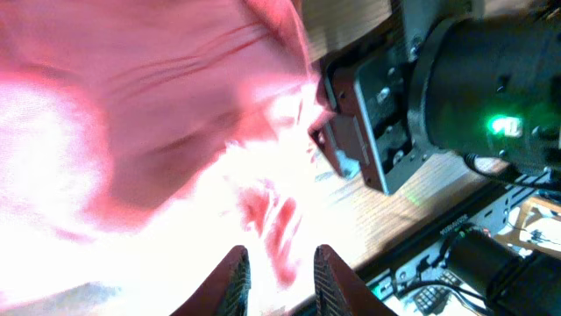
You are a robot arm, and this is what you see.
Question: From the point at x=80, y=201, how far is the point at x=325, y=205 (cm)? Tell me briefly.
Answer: The distance is about 20.0 cm.

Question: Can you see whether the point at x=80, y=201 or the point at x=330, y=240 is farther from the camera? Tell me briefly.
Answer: The point at x=330, y=240.

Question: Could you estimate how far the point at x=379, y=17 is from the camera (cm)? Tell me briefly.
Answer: Looks like 22.8 cm.

